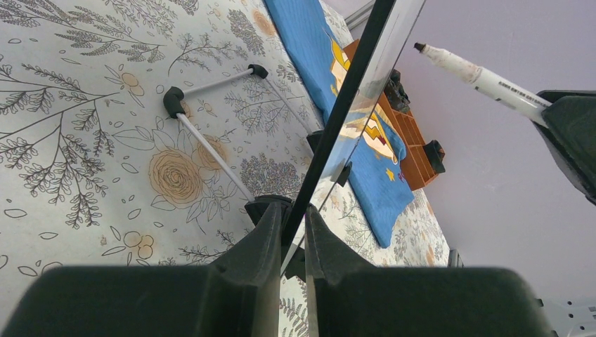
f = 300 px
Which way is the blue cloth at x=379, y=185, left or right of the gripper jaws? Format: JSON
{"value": "right"}
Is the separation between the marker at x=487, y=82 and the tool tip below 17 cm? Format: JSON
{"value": true}
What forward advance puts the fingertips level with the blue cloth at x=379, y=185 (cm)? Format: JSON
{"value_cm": 21.2}
